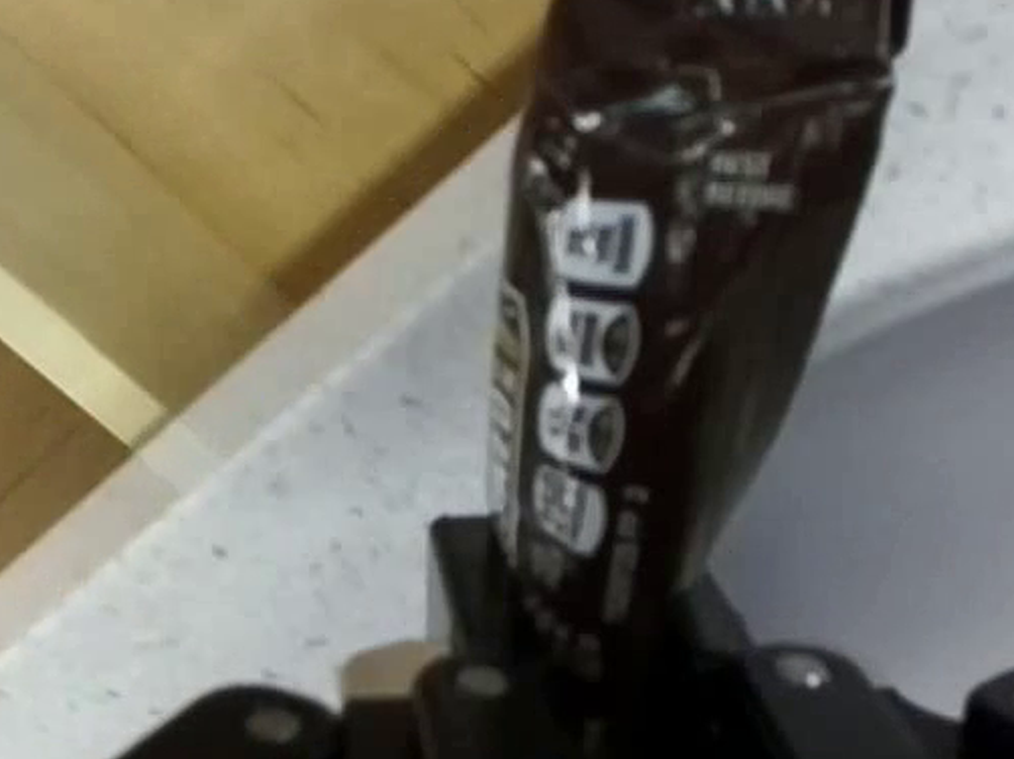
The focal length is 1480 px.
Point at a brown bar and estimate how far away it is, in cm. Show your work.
Position in the image: (701, 253)
Edge pixels: (505, 248), (820, 321)
Apparent span = sqrt((820 - 505)^2 + (321 - 248)^2) = 323 px
Real span: about 2.6 cm
Depth = focal length * real span / apparent span = 1480 * 2.6 / 323 = 11.9 cm
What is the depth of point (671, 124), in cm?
11.1
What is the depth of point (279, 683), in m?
0.251
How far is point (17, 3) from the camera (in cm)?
35.5
